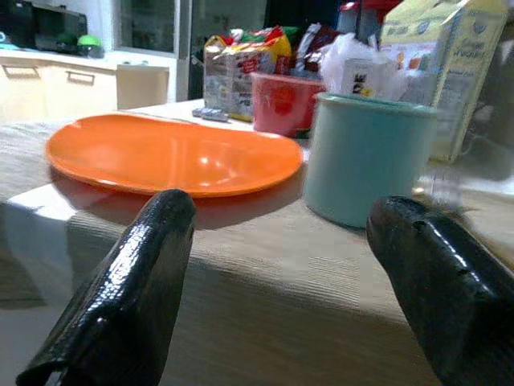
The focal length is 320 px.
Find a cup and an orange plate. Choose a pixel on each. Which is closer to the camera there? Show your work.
Cup: pixel (370, 146), depth ≈ 19.9 cm
Orange plate: pixel (250, 156), depth ≈ 33.8 cm
Comparison: 19.9 < 33.8
Answer: cup
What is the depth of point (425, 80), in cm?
40.9
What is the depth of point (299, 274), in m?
0.158
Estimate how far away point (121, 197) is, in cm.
21.3
